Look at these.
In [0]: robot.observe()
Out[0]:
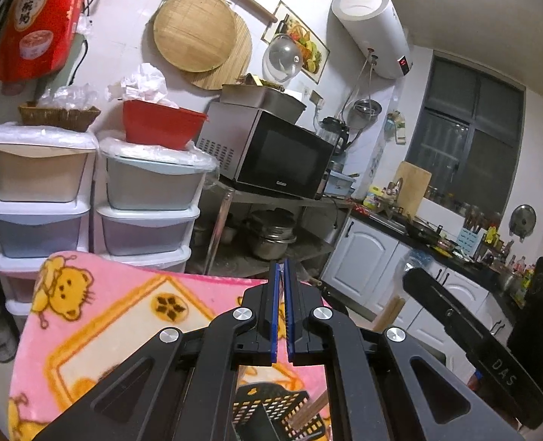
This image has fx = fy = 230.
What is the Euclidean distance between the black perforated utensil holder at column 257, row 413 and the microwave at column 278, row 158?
77.0 centimeters
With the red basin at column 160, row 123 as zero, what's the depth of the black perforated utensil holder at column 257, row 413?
-30.2 centimeters
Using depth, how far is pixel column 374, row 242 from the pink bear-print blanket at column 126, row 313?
159.4 centimeters
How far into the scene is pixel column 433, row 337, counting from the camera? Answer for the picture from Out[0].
128.7 centimeters
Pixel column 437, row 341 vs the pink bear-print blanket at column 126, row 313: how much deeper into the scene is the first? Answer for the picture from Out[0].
86.8 centimeters
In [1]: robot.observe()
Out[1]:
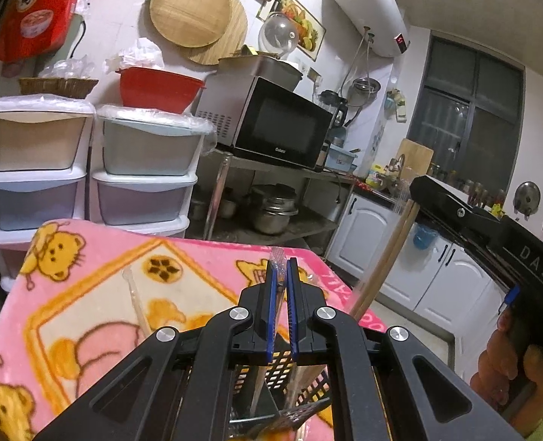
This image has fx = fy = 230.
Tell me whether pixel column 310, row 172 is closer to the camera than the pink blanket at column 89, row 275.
No
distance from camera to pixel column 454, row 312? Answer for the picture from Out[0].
9.9 centimeters
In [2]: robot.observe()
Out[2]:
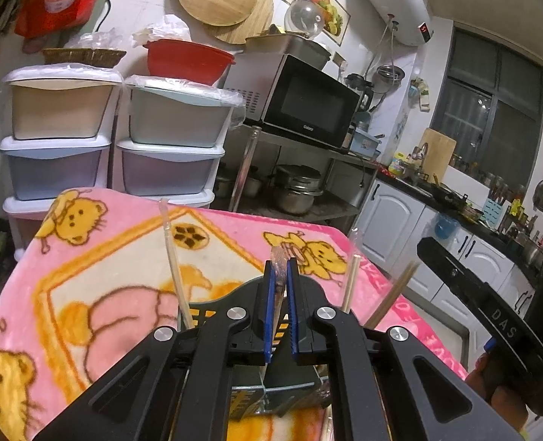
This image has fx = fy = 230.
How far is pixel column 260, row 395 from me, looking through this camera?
14.3 centimeters
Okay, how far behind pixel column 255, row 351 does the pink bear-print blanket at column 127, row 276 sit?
24.6 centimeters
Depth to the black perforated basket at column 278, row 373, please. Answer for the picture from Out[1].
24.4 centimeters
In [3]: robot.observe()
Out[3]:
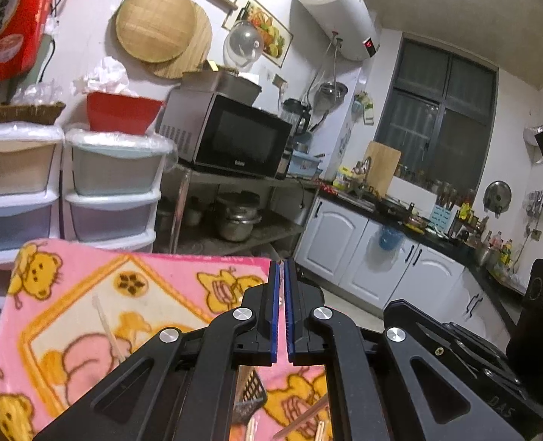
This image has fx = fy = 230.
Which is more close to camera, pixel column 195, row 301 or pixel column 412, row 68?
Pixel column 195, row 301
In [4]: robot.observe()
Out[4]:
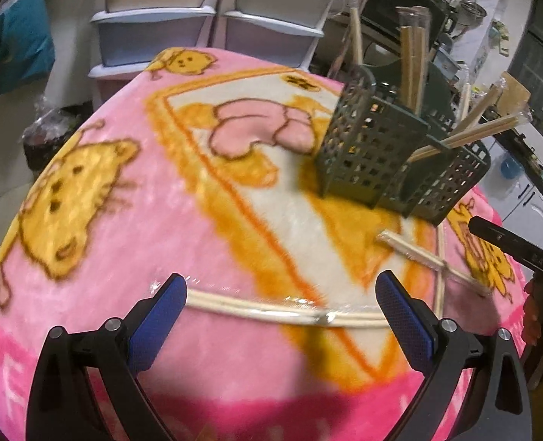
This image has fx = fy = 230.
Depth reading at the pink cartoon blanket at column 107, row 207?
15.1 centimeters
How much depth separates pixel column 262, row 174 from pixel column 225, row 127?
3.6 centimeters
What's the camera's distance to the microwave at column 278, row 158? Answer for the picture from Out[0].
83.0 centimeters
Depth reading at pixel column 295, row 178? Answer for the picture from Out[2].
104.8 centimeters
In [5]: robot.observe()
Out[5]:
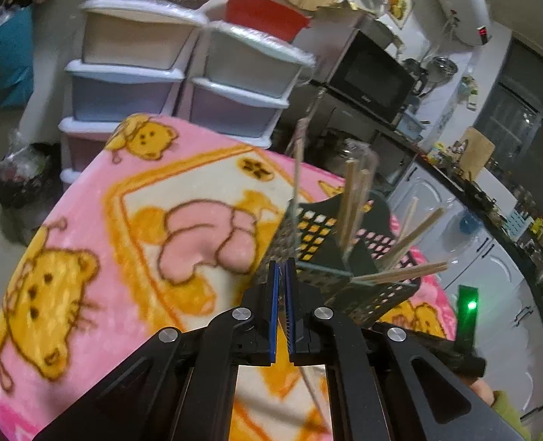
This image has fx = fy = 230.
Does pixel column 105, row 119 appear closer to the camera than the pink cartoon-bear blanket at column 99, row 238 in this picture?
No
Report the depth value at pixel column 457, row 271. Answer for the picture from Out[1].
119.6 centimeters
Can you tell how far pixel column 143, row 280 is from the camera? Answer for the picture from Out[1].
40.3 centimeters
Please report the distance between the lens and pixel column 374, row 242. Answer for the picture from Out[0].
158.7 centimeters
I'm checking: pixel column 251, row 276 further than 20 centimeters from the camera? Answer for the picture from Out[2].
Yes
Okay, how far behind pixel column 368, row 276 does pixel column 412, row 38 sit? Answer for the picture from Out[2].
66.9 centimeters
